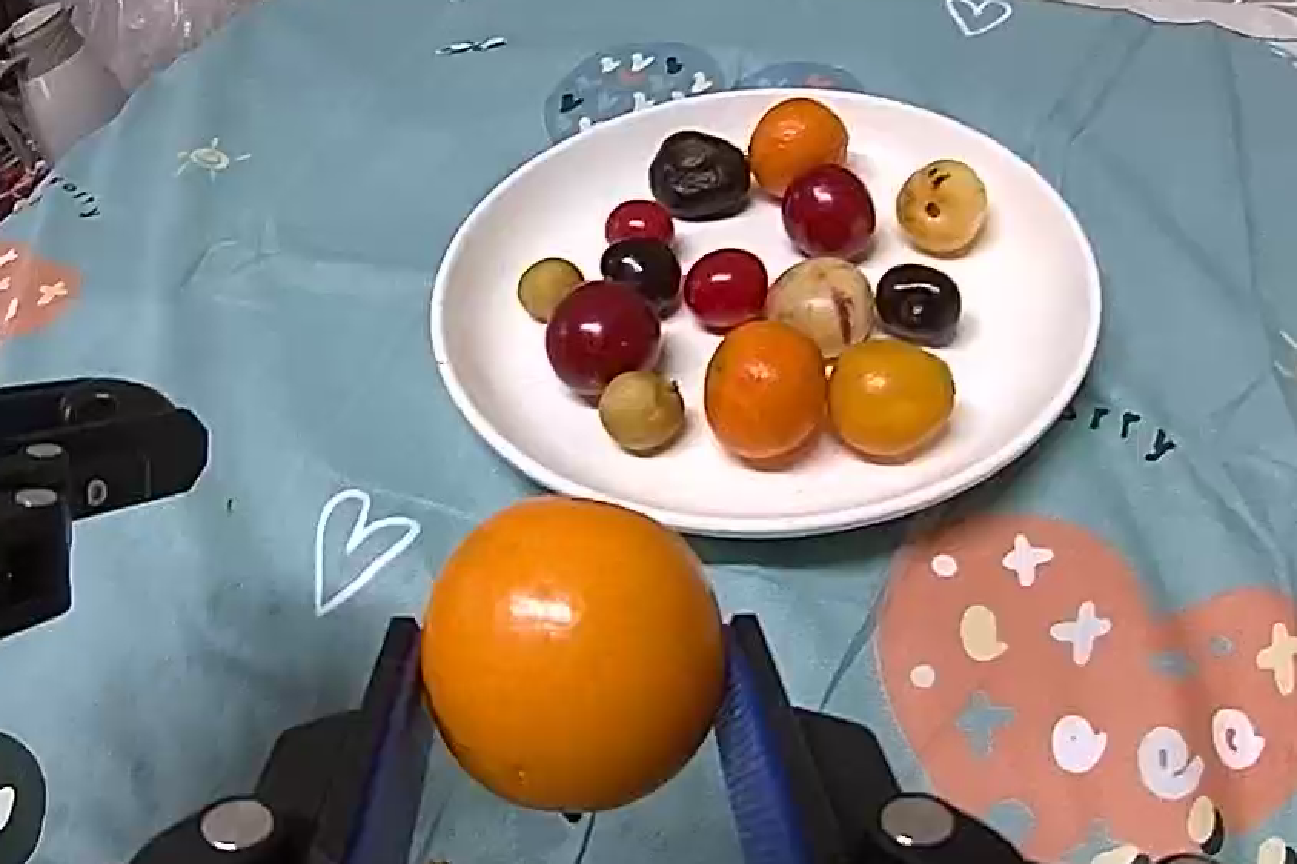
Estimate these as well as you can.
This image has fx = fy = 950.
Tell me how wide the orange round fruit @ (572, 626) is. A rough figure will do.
3 centimetres.
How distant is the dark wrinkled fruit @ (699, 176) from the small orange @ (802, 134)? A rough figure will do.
5 centimetres.
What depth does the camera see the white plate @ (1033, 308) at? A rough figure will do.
33 centimetres.
